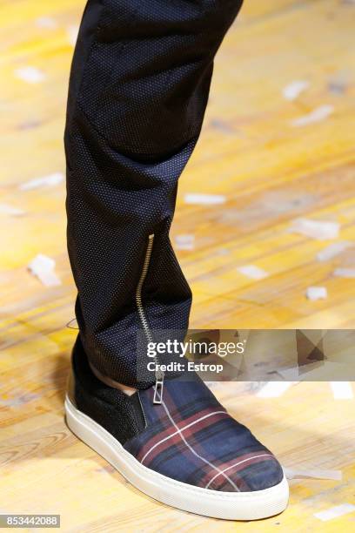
> Does the shoe fit in 0.05 metres of space side to side?
[a] No
[b] Yes
a
> Held next to each other, which is bigger, the white paper confetti at (312,474) or the zipper on trouser cuff?
[a] the zipper on trouser cuff
[b] the white paper confetti
a
